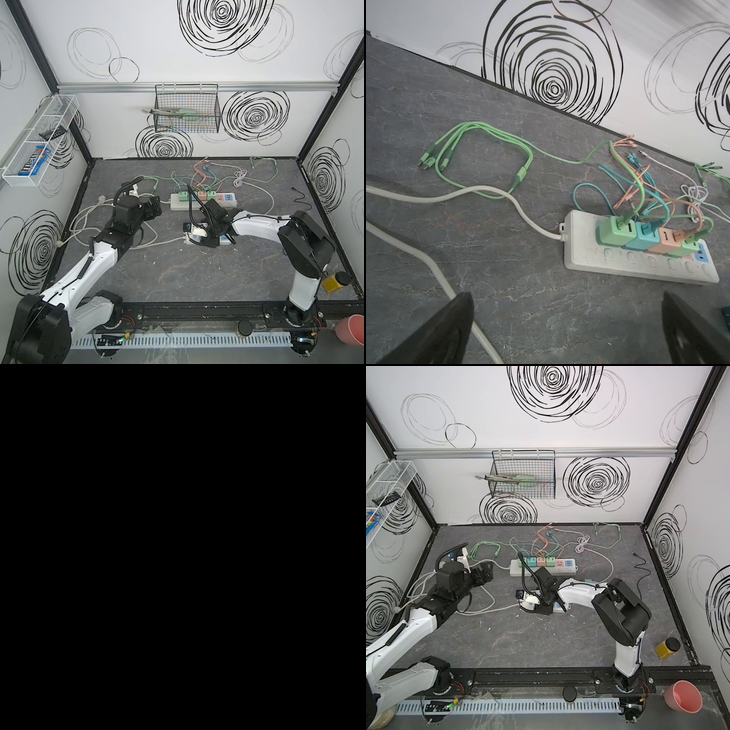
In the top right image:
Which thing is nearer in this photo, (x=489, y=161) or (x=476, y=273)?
(x=476, y=273)

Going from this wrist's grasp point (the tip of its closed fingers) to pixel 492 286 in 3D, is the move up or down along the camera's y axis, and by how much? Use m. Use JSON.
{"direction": "down", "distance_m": 0.067}

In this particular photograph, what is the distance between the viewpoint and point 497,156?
0.356 meters

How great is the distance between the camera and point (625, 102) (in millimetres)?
503

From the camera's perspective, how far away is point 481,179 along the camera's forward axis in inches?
12.74

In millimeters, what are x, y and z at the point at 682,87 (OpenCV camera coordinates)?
(324, -213, 460)

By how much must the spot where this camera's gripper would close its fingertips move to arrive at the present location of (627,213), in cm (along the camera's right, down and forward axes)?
(9.2, -1.5, 15.2)

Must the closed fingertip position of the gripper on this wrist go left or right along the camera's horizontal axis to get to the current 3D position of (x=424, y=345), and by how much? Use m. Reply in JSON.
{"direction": "left", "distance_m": 0.047}

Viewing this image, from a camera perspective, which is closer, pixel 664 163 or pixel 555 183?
pixel 555 183

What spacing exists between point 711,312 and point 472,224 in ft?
1.420

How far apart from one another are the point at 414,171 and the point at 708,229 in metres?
0.416

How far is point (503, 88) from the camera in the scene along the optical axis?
18.40 inches

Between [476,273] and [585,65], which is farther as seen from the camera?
[585,65]

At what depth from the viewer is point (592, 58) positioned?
0.439 metres

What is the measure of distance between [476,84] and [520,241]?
12.40 inches

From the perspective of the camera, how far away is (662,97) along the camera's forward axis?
1.589 ft

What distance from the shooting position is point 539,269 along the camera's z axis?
0.280 meters

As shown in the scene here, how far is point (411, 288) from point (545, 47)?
1.464ft

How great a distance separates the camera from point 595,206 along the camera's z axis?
0.370 meters

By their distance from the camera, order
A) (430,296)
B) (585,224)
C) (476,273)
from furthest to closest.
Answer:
(585,224)
(476,273)
(430,296)

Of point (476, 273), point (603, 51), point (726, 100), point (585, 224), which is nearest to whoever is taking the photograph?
point (476, 273)

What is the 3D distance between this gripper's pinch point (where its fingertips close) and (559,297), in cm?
19.9

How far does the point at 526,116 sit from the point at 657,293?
1.297ft

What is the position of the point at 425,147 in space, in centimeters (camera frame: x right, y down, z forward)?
(-17.9, -4.8, 32.1)

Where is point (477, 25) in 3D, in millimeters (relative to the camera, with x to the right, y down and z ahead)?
(-135, -286, 417)

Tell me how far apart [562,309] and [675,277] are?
19.7cm

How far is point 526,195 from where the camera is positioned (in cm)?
33.5
